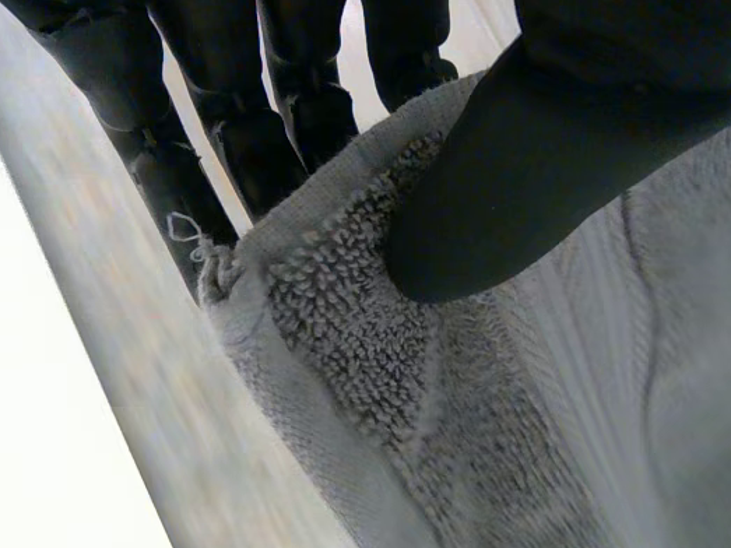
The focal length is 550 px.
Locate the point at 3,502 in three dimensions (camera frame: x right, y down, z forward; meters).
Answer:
(-0.333, 0.211, 0.500)

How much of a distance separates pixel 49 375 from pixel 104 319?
7.7 centimetres

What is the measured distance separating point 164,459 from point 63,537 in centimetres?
11.2

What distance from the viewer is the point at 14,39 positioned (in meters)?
0.64

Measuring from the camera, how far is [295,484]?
0.57m

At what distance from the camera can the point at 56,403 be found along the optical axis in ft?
1.82

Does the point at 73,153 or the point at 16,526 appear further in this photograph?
the point at 73,153

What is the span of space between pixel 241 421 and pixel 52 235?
293mm

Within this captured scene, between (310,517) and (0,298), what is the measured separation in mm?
390

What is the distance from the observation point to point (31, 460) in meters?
0.53

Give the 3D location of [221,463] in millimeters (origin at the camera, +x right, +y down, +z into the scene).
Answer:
(-153, 202, 578)

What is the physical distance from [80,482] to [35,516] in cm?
4.5

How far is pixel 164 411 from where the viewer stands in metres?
0.59

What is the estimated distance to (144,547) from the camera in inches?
21.11

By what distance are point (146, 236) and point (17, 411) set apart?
8.47 inches

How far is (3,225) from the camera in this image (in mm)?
590

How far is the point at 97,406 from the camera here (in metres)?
0.57

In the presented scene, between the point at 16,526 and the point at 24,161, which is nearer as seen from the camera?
the point at 16,526

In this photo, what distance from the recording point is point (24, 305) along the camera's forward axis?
0.57m

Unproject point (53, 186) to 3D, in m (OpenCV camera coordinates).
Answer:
(-0.346, -0.097, 0.622)
